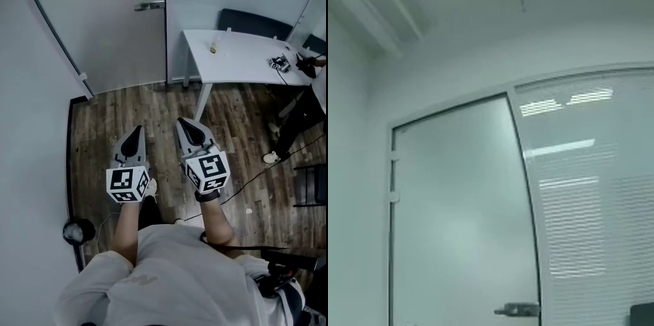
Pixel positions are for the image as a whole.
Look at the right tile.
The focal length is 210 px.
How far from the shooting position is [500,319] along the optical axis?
945 millimetres

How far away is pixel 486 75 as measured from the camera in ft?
5.439

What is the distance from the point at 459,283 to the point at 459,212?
0.417 m

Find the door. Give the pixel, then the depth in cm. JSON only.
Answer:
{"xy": [465, 238], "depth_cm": 117.2}

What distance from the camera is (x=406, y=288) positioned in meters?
1.073

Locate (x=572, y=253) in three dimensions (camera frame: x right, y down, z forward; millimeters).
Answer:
(437, 429, 1051)

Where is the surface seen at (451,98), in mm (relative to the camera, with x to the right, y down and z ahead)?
(-275, -494, 1627)

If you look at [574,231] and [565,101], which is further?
[565,101]

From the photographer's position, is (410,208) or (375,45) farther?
(375,45)

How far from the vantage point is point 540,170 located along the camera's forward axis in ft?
4.175

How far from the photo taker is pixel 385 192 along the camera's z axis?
4.487 feet

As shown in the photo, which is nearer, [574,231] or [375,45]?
[574,231]

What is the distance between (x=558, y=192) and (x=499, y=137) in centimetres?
50.0

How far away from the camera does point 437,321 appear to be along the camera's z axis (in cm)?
96.6

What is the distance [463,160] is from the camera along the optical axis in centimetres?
140.6

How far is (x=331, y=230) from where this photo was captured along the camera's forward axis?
3.323 feet

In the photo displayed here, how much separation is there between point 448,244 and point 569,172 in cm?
80.0

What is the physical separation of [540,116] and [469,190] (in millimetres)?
640
